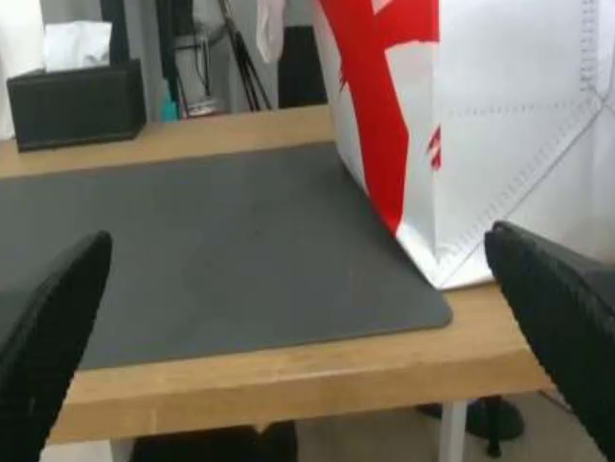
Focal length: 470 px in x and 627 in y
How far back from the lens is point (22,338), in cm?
7.5 centimetres
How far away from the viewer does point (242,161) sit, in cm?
61.2 centimetres
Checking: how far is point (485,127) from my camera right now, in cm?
30.1 centimetres
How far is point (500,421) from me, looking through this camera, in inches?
58.3 inches
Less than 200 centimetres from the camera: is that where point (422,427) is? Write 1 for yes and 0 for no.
1
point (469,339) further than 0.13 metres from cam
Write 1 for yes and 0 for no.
1
